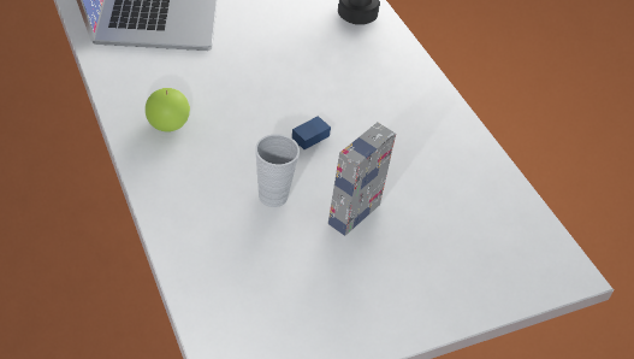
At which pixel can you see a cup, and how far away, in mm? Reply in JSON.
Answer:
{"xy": [276, 175], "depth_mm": 1362}

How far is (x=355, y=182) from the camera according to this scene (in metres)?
1.311

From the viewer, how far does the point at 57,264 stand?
237.9 centimetres

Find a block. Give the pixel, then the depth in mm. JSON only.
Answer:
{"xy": [310, 133], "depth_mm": 1524}

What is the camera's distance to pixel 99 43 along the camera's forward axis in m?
1.665

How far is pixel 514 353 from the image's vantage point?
234.0cm

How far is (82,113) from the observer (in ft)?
9.144

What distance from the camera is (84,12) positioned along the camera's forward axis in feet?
5.280

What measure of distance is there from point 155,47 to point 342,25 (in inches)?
15.13

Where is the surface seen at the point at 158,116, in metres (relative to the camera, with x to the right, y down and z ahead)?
(-0.272, -0.108, 1.475)

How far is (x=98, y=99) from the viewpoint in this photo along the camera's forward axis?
156.4cm

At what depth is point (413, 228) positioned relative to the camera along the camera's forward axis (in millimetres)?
1430

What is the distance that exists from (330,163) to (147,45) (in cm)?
45.1

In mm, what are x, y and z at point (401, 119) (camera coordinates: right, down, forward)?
(154, -109, 1603)

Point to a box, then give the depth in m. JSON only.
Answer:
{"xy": [361, 177], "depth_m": 1.320}
